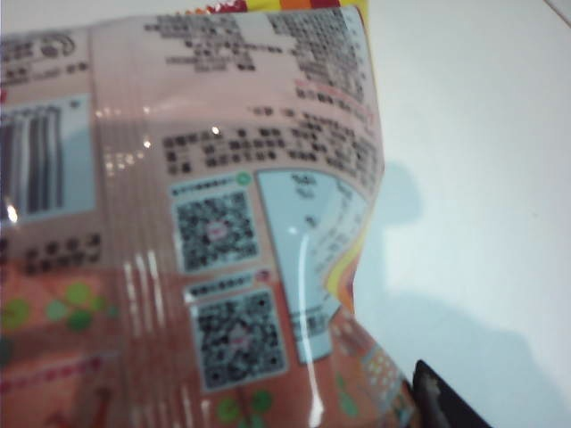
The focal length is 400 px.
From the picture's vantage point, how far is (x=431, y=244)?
14.7 centimetres

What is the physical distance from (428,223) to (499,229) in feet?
0.083

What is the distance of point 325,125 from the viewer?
81 millimetres

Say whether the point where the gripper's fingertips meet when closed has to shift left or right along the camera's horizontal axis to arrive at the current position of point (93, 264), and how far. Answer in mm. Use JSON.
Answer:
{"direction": "left", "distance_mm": 19}

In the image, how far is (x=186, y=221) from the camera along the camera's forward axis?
2.45 inches

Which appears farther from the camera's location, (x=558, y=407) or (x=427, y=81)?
(x=427, y=81)

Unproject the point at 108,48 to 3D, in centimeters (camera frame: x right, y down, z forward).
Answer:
(-3.5, -3.2, 7.9)

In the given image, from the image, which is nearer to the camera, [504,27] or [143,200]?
[143,200]

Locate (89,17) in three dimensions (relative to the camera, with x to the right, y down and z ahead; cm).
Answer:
(-8.8, -8.5, 17.8)

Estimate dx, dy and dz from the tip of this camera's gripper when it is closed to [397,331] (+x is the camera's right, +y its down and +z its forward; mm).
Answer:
(45, 3, 43)

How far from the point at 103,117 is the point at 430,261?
4.60 inches

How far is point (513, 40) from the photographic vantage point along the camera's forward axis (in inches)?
6.81

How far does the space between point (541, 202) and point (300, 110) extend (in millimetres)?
118

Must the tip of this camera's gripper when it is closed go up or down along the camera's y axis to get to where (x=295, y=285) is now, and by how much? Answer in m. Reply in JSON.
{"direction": "up", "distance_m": 0.026}

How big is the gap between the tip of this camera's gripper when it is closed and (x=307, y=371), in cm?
4.4

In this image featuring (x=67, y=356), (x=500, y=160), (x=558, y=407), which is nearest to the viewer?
(x=67, y=356)

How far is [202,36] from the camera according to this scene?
0.084m

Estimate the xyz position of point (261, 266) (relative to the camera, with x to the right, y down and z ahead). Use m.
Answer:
(-0.004, 0.008, 0.060)

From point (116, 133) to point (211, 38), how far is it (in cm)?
3.0

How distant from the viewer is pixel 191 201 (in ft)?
0.209

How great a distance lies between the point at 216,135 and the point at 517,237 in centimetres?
12.5

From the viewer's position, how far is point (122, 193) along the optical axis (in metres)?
0.063

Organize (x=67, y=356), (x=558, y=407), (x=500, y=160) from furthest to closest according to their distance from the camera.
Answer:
(x=500, y=160) → (x=558, y=407) → (x=67, y=356)

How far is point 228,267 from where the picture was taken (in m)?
0.060

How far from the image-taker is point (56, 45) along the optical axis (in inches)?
3.15

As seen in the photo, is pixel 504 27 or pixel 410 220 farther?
pixel 504 27
